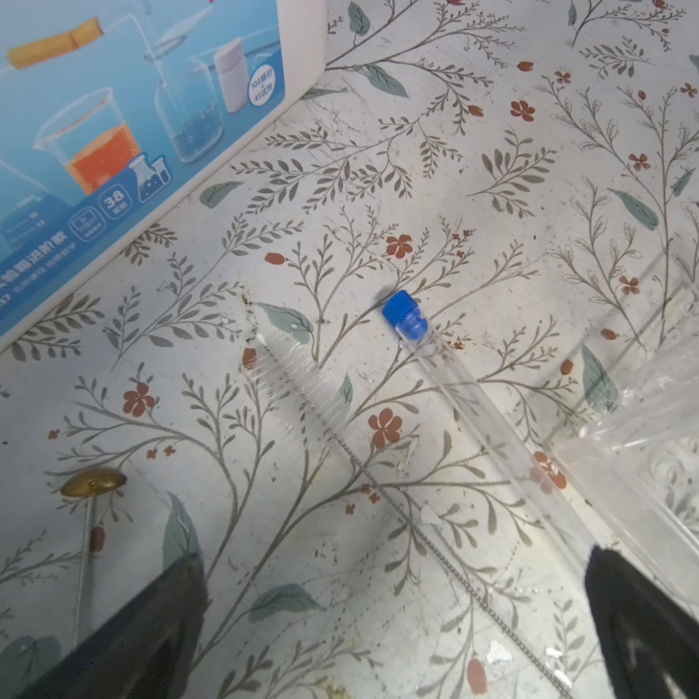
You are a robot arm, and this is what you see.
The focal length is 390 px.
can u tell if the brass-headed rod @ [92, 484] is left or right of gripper I'm going with left.
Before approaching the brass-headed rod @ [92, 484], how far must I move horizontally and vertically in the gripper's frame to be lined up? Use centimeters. Aligning the claw with the brass-headed rod @ [92, 484] in the end effector's frame takes 11.4 cm left and 2.2 cm down.
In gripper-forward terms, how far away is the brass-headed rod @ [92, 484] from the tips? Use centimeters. Approximately 5.2 cm.
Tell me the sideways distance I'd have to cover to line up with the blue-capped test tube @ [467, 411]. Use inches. Roughly 1.3 in right for the blue-capped test tube @ [467, 411].
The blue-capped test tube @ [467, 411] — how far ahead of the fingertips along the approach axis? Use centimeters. 8.6 cm along the approach axis.
